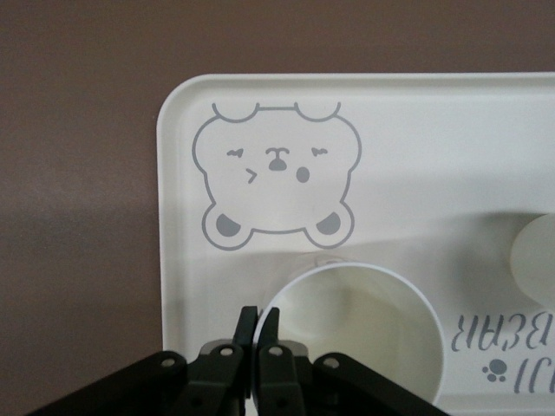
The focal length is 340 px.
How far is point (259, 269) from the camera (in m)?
0.210
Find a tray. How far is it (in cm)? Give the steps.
Position in the image: (414, 175)
Opposite edges: (160, 243), (511, 243)
Apparent span = 511 - 160 = 351 px
Physical span ≈ 21.8 cm
Depth = focal length * physical span / apparent span = 340 * 21.8 / 351 = 21.1 cm
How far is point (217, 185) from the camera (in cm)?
20.7
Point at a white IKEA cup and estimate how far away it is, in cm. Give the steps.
Position in the image: (532, 251)
Opposite edges: (532, 221), (532, 298)
Apparent span = 298 - 221 = 77 px
Physical span ≈ 4.6 cm
Depth = focal length * physical span / apparent span = 340 * 4.6 / 77 = 20.3 cm
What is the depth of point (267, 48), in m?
0.207
